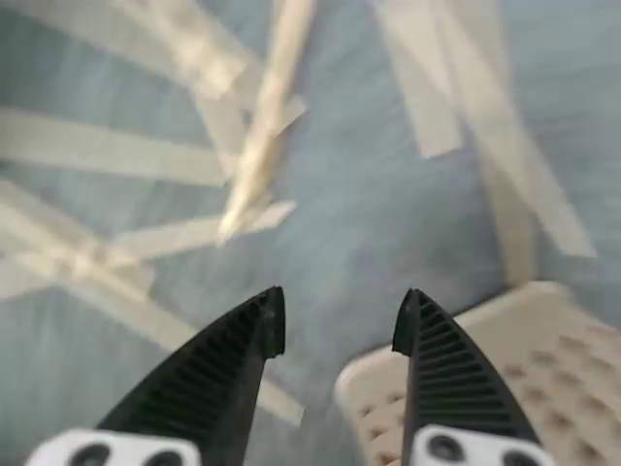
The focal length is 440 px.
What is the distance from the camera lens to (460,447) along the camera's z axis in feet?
0.24

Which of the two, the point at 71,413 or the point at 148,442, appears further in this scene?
the point at 71,413

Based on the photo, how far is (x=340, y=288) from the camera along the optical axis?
273 millimetres

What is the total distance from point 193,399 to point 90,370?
0.652ft

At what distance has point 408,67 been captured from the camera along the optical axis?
24.5 cm

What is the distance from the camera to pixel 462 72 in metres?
0.25

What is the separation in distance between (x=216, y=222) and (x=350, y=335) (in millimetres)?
112

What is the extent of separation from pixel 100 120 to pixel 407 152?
168 millimetres

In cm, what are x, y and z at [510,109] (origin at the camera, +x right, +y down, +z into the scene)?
(12.1, -7.0, 26.0)

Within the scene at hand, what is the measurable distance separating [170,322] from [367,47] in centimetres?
19.0

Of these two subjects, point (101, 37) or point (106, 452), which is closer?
point (106, 452)

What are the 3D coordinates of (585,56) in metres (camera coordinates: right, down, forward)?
(0.164, -0.100, 0.257)

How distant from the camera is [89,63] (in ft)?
0.72

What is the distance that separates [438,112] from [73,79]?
7.66 inches

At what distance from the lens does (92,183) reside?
230mm

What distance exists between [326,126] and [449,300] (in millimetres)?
136

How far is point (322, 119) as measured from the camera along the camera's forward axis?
245 millimetres

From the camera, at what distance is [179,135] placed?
0.23 meters

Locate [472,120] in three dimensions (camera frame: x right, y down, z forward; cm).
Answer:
(9.7, -6.3, 25.8)

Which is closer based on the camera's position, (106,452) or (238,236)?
(106,452)

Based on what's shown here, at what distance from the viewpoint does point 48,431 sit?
0.26m
